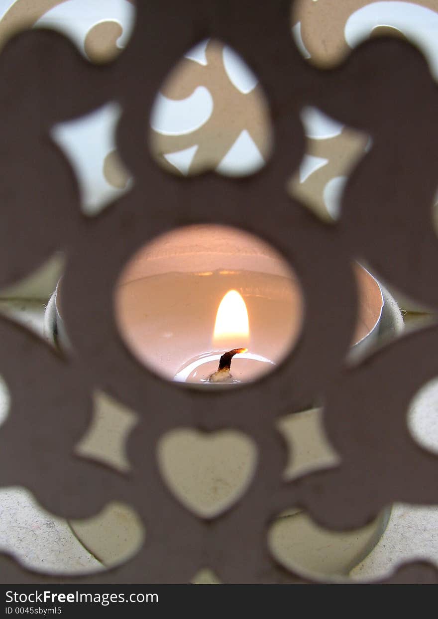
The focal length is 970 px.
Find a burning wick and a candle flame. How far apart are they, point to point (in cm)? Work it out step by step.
Burning wick: pixel (225, 367), depth ≈ 21.3 cm
Candle flame: pixel (231, 320), depth ≈ 22.5 cm
Difference across the image ≈ 1.0 cm
Depth difference = 22.5 - 21.3 = 1.2 cm
Straight-line distance = √(difference across the image² + depth difference²) = √(1.0² + 1.2²) = 1.6 cm
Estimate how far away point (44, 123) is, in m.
0.164
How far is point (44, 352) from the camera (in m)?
0.176
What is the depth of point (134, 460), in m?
0.181
